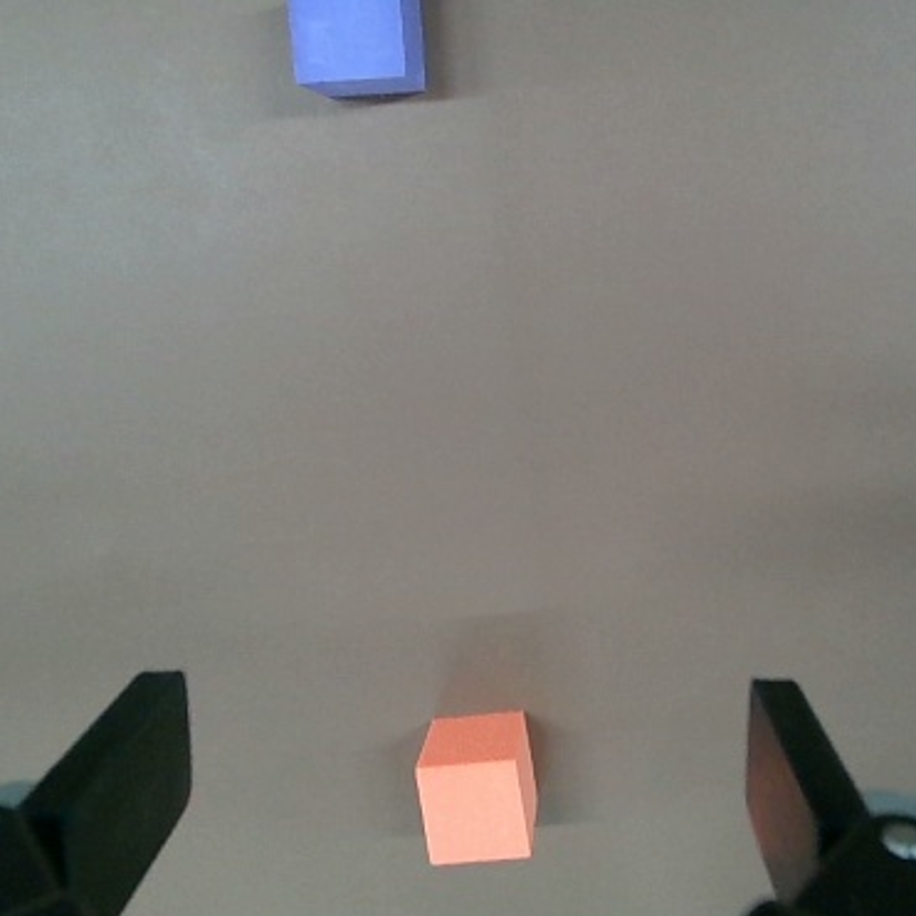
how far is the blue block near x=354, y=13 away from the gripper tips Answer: 42 centimetres
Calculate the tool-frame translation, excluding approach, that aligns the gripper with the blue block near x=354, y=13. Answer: left by 8 centimetres and up by 20 centimetres
